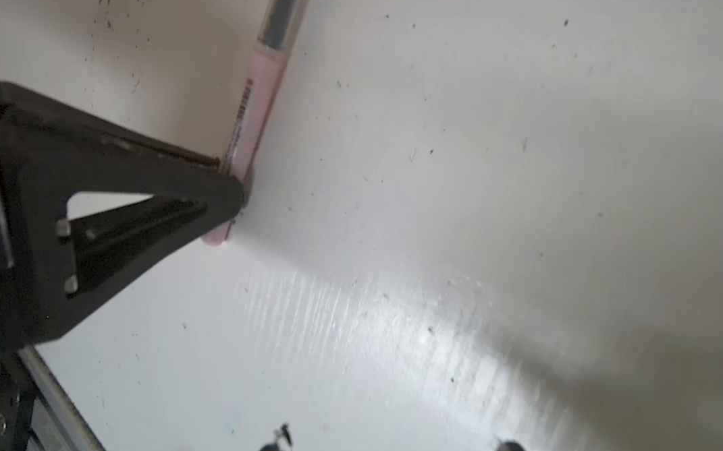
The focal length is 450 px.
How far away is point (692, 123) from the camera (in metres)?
0.098

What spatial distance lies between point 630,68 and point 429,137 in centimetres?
5.6

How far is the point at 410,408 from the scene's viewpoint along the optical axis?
0.480ft

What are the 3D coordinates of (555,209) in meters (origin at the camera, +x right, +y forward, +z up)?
(0.052, 0.117, 0.004)

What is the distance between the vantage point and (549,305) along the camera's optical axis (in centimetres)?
11.9

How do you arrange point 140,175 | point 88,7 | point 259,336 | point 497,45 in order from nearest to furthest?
1. point 497,45
2. point 140,175
3. point 259,336
4. point 88,7

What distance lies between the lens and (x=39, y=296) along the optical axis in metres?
0.142

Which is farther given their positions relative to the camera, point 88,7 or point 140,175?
point 88,7

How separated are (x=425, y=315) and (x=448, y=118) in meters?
0.057

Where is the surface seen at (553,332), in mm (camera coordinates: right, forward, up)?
(52, 119, -27)

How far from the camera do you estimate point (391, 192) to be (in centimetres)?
14.7

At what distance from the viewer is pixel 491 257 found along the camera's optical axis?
0.128 meters

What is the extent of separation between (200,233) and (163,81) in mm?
95

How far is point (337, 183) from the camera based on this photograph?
161mm

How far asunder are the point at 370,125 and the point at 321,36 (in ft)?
0.130

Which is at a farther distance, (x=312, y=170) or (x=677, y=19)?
(x=312, y=170)

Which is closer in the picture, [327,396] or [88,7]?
[327,396]

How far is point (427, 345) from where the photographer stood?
0.465ft

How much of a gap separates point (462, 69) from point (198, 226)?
0.113 m

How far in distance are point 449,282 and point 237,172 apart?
10.2 centimetres

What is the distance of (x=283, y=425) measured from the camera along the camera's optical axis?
182 millimetres

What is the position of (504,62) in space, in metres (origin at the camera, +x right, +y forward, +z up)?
(0.040, 0.123, 0.043)

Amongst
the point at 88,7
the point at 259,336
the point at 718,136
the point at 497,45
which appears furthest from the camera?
the point at 88,7
